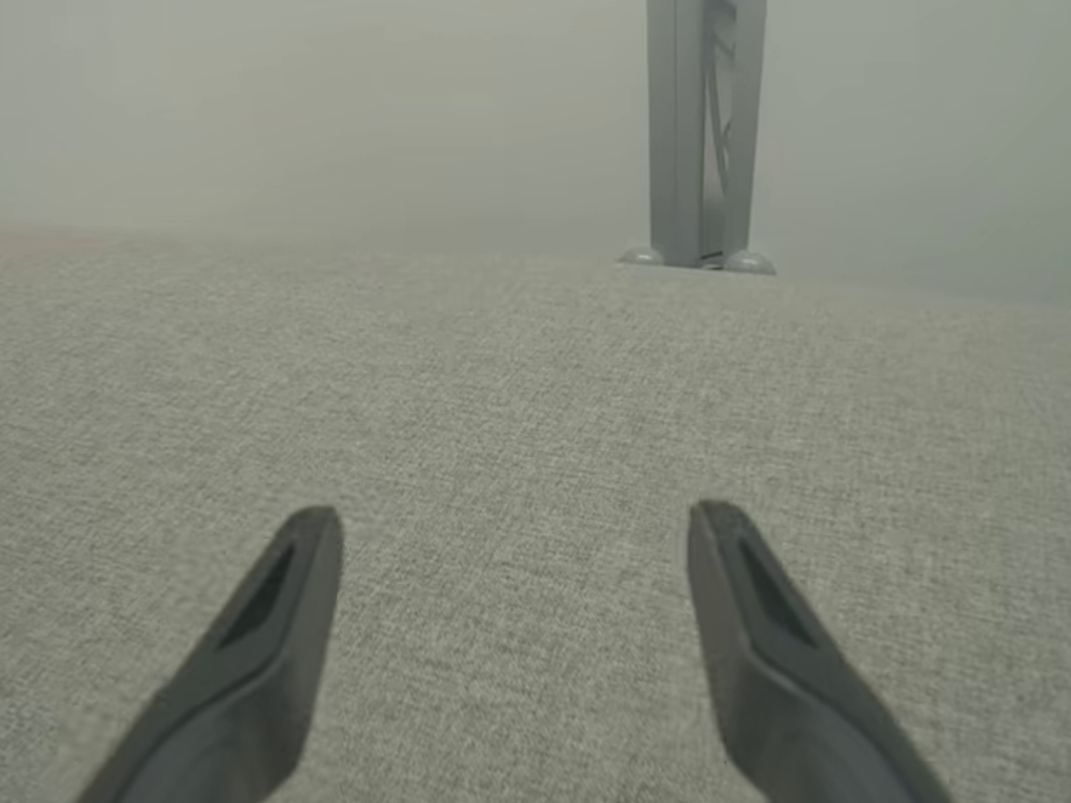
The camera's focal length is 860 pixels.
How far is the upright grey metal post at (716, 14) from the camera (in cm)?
53.2
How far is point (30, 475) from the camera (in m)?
0.249
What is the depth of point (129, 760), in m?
0.071
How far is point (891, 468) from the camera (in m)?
0.215
